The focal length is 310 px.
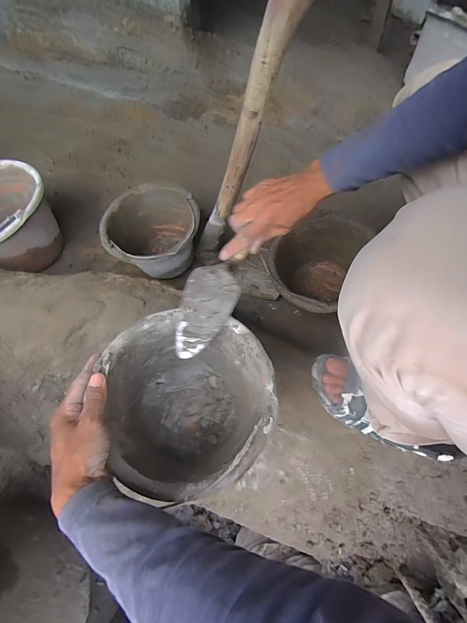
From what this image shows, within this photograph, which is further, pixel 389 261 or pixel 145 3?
pixel 145 3

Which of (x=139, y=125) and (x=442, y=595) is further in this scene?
(x=139, y=125)

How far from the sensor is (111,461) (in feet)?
1.204

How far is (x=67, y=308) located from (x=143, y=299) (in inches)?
5.75

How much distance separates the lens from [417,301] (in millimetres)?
178

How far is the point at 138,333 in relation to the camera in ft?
1.492

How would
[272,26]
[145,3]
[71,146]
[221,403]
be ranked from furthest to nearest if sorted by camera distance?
1. [71,146]
2. [145,3]
3. [221,403]
4. [272,26]

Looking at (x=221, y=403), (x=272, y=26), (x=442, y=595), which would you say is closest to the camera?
(x=272, y=26)

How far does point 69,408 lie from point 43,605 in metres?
0.492

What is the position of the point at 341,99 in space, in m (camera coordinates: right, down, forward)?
(0.335, -0.659, 0.956)

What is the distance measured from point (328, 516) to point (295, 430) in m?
0.236

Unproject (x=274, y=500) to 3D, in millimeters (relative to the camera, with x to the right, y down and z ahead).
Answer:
(92, 426, 692)

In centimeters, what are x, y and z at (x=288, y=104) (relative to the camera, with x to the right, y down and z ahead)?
(17.7, -66.2, 98.3)

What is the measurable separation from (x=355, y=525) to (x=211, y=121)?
1.242 metres

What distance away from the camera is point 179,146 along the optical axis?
1.087 m

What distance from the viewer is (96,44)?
1008mm

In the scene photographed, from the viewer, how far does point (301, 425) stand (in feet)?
1.932

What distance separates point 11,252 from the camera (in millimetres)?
782

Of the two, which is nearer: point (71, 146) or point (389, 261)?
point (389, 261)

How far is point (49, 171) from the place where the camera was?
1.058 m

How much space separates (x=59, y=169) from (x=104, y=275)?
641 millimetres

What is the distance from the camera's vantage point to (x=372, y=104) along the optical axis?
3.090 ft

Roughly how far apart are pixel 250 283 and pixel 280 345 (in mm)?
247
